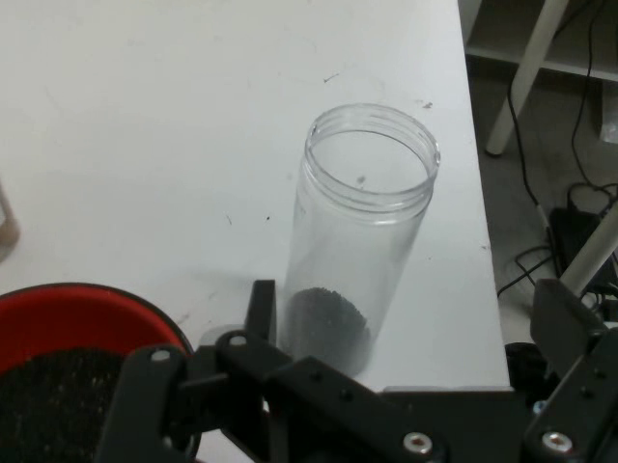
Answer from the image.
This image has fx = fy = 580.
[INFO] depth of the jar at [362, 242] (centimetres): 26.5
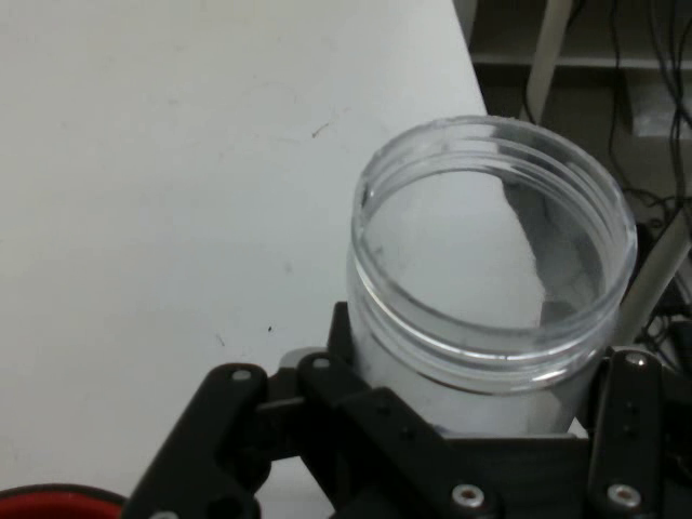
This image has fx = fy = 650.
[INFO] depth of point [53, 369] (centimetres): 38.4
